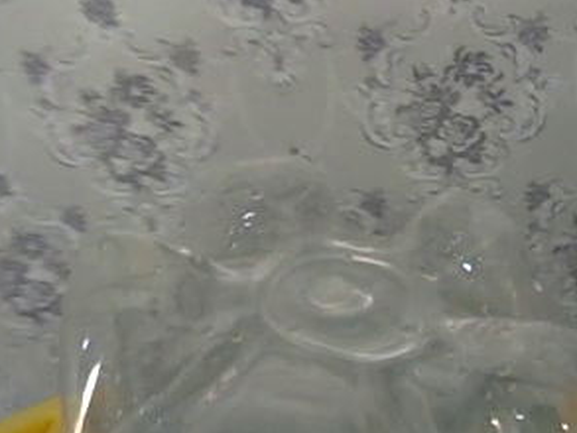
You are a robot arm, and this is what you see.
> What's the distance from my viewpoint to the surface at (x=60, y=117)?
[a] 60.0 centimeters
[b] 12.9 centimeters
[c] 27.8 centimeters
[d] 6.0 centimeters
[c]
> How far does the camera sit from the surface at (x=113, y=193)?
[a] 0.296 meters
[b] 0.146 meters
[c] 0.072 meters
[a]
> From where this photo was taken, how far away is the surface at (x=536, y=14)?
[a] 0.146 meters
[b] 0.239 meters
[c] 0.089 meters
[b]
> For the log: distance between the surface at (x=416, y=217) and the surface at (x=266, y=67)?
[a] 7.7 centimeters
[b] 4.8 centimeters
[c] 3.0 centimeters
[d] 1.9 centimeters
[a]
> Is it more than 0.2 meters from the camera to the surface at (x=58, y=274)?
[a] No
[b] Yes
[b]
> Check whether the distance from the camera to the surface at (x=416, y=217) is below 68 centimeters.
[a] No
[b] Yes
[b]
